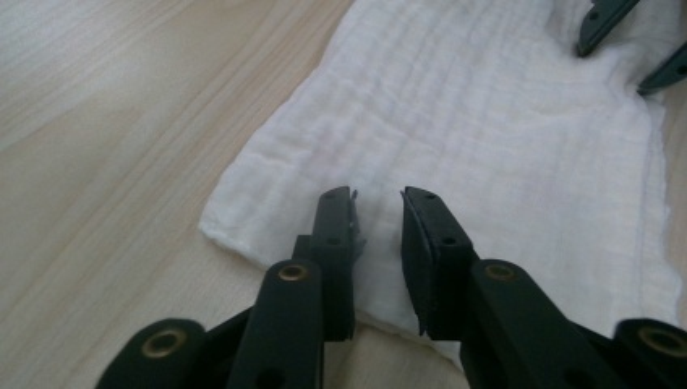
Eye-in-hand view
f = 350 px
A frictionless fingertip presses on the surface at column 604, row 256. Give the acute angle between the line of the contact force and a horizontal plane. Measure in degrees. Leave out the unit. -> 86
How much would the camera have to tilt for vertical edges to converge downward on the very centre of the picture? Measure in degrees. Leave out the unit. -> 25
